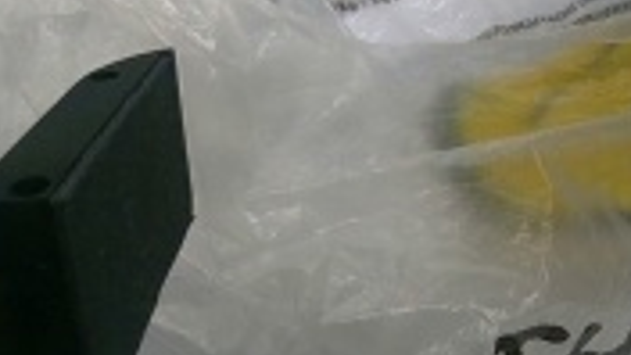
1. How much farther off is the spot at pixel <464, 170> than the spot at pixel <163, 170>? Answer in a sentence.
Subtracting the depth of the spot at pixel <163, 170> from that of the spot at pixel <464, 170> gives 87 mm.
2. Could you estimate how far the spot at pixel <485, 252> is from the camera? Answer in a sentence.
As far as I can tell, the spot at pixel <485, 252> is 186 mm from the camera.
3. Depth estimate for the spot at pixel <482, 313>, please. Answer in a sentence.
In camera coordinates, the spot at pixel <482, 313> has a depth of 178 mm.
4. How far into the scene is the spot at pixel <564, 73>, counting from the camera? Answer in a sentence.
In camera coordinates, the spot at pixel <564, 73> has a depth of 198 mm.
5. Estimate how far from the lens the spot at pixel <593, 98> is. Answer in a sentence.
As far as I can tell, the spot at pixel <593, 98> is 196 mm from the camera.
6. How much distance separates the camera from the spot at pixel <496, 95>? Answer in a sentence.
The distance between the lens and the spot at pixel <496, 95> is 198 mm.
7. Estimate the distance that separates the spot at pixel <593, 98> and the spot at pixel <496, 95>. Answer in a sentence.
As the crow flies, the spot at pixel <593, 98> to the spot at pixel <496, 95> is 25 mm.
